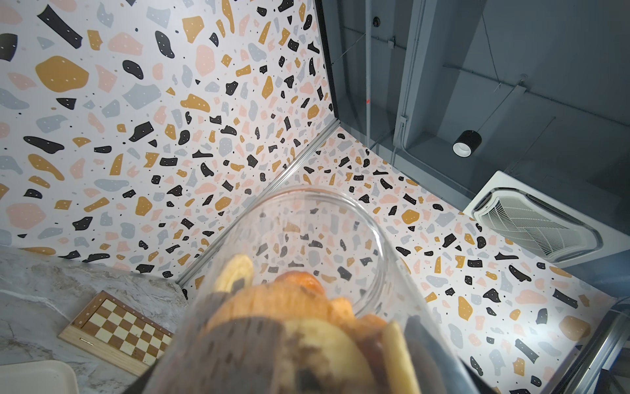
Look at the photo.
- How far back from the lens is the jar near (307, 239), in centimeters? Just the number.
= 12.3
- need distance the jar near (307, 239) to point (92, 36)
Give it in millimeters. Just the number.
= 577
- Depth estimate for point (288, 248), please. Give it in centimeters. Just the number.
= 11.8
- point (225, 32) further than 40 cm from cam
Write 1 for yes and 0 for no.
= 1
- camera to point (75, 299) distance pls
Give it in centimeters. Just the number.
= 47.7
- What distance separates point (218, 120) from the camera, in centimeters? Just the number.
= 64.6
